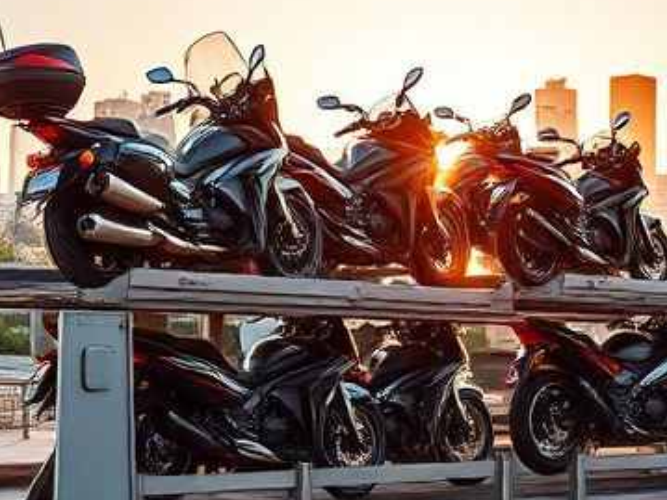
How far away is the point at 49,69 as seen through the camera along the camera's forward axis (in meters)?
10.7

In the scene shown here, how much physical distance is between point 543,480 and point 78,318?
5.06m

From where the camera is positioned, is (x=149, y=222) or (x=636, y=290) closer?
(x=149, y=222)

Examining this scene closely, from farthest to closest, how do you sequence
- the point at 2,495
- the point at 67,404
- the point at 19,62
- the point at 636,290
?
the point at 2,495 > the point at 636,290 > the point at 19,62 > the point at 67,404

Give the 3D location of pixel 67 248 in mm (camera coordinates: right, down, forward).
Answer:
(-1582, -11, 10633)

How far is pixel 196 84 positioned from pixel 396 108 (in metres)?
2.01

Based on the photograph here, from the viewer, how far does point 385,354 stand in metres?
13.6

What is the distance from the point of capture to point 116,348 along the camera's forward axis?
931 centimetres

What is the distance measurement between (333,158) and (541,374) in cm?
236

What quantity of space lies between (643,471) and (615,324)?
2635mm

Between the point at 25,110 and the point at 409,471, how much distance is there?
3.29 metres

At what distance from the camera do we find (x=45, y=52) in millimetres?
10739

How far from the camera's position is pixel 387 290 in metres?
11.6

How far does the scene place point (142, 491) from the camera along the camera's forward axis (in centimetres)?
945

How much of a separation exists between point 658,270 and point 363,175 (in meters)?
3.55

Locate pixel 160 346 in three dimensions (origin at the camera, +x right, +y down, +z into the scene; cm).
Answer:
(-108, 60, 1112)

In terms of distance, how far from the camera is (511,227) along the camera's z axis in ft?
45.5

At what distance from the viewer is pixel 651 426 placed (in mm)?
14436

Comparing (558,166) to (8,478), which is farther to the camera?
(8,478)

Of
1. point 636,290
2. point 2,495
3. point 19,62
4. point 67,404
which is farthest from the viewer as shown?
point 2,495

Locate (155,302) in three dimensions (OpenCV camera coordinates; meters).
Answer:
(-0.99, 0.29, 9.96)

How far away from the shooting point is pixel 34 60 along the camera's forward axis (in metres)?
10.7
